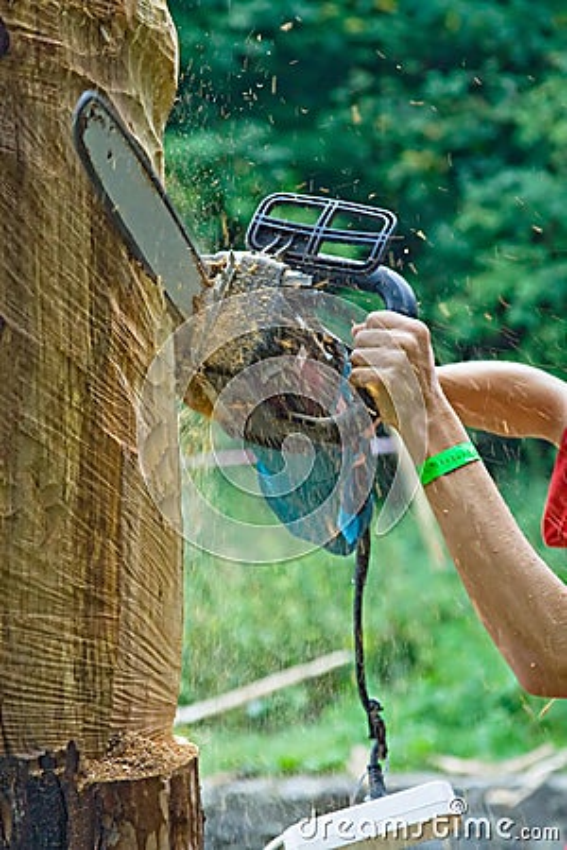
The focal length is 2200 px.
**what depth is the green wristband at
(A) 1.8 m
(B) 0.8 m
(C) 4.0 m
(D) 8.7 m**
A

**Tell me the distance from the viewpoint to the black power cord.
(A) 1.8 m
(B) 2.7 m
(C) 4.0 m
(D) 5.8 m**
A

